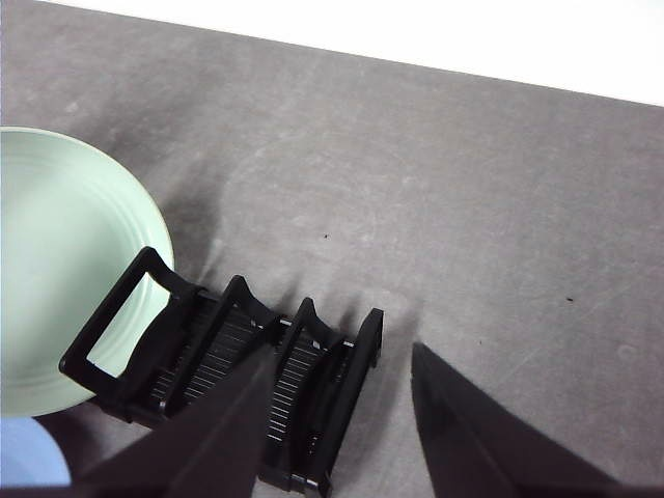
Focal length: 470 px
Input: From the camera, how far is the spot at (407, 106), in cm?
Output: 55.1
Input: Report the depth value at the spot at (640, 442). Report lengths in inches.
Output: 13.1
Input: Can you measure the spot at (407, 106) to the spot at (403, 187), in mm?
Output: 127
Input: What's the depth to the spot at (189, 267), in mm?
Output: 434
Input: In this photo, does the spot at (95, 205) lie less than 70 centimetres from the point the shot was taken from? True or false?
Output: true
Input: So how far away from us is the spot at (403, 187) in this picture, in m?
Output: 0.481
